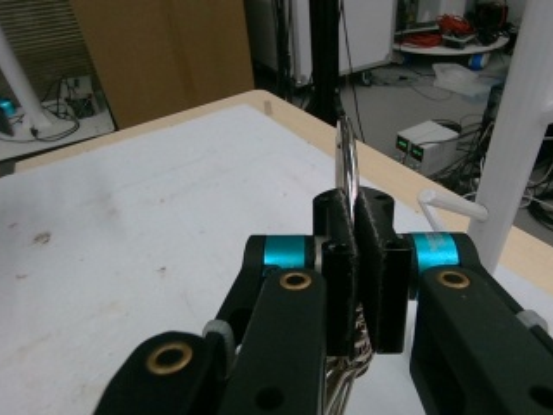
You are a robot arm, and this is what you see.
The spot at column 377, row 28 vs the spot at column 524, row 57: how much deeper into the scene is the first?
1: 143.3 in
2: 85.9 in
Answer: 2
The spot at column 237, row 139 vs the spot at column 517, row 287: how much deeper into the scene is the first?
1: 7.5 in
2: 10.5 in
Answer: 2
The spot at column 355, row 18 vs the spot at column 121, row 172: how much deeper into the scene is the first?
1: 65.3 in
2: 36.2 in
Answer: 1
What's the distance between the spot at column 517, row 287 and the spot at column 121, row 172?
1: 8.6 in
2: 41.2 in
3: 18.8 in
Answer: 3
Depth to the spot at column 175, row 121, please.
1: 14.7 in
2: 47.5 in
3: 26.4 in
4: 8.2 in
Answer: 3
